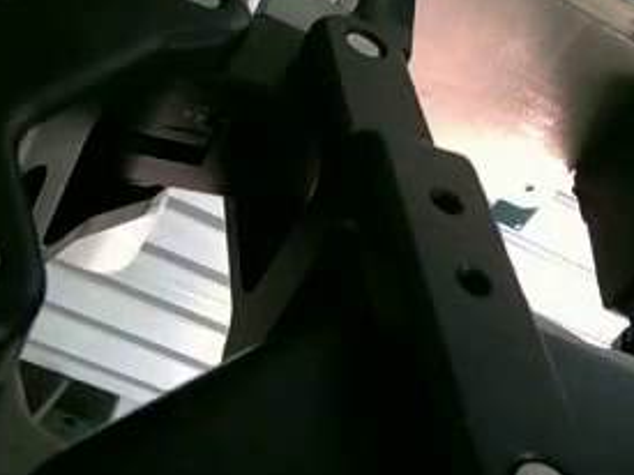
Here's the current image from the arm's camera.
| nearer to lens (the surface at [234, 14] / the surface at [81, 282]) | The surface at [234, 14] |
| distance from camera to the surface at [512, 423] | 67 mm |
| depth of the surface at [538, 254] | 528 mm |
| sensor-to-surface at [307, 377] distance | 75 mm |
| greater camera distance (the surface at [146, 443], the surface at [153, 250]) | The surface at [153, 250] |
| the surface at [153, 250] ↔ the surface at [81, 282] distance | 54 mm |
